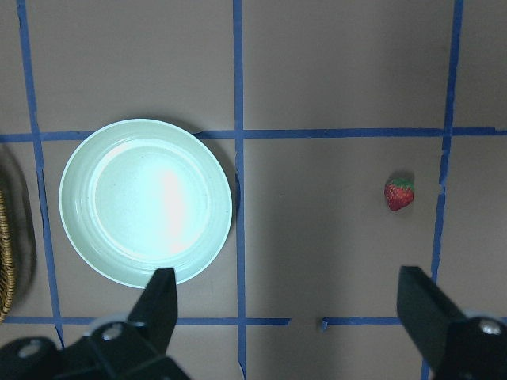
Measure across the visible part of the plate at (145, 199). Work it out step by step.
Physical size ≈ 19.5 cm
Edges: (59, 211), (229, 193)
Apparent size = √((229 - 59)² + (211 - 193)²) = 171 px
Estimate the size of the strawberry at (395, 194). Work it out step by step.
Physical size ≈ 3.0 cm
Edges: (386, 198), (413, 188)
Apparent size = √((413 - 386)² + (198 - 188)²) = 29 px
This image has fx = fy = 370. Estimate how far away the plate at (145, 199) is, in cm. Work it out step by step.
Depth = focal length × physical size / apparent size = 370 × 19.5 / 171 = 42.2 cm
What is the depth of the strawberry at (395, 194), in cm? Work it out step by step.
Depth = focal length × physical size / apparent size = 370 × 3.0 / 29 = 38.3 cm
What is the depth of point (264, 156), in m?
0.429
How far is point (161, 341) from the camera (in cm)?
12.2
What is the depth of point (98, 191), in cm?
43.3
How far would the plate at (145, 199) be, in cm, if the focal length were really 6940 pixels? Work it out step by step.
Depth = focal length × physical size / apparent size = 6940 × 19.5 / 171 = 791.4 cm
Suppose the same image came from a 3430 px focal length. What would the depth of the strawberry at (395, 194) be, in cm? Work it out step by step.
Depth = focal length × physical size / apparent size = 3430 × 3.0 / 29 = 354.8 cm
